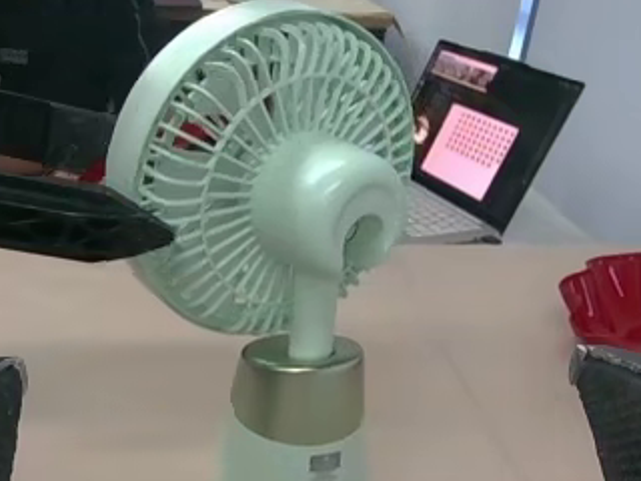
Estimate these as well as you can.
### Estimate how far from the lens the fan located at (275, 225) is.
30.6 centimeters

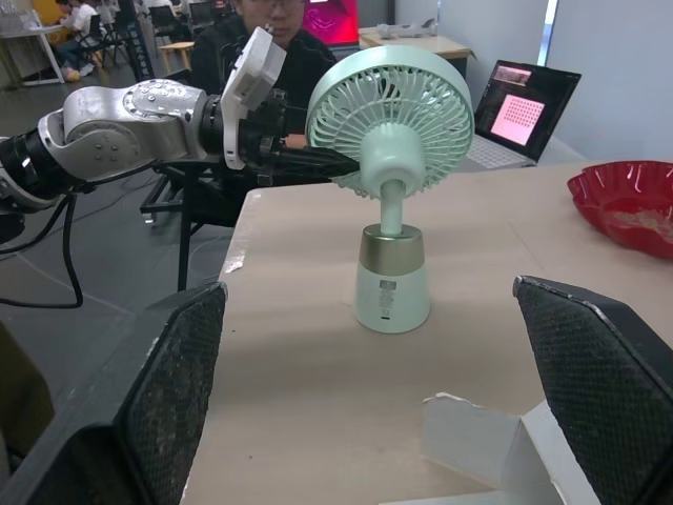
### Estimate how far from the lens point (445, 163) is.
36.4 centimeters

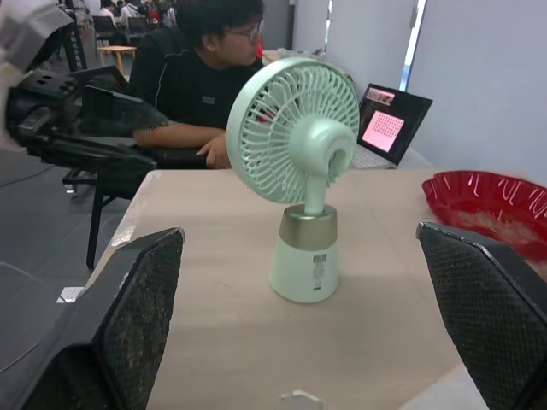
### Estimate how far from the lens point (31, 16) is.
21.1 centimeters

